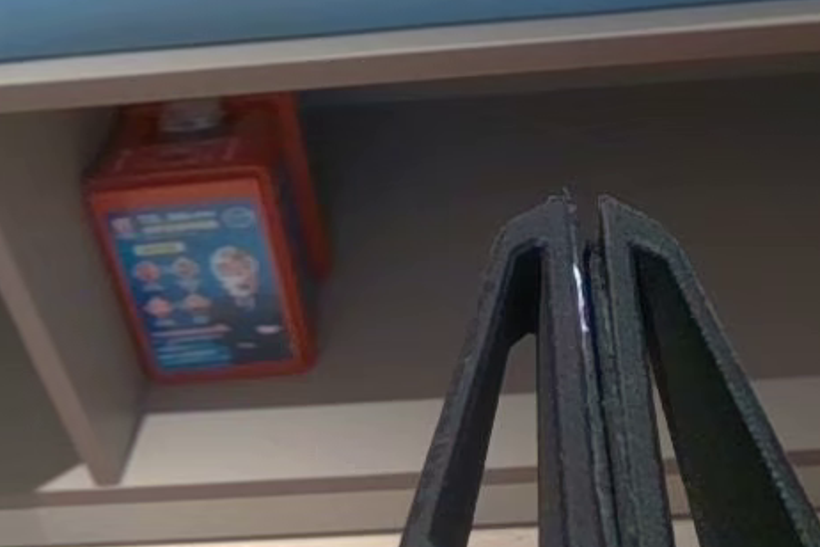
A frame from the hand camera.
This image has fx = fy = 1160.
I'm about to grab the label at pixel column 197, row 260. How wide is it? About 0.117 m.
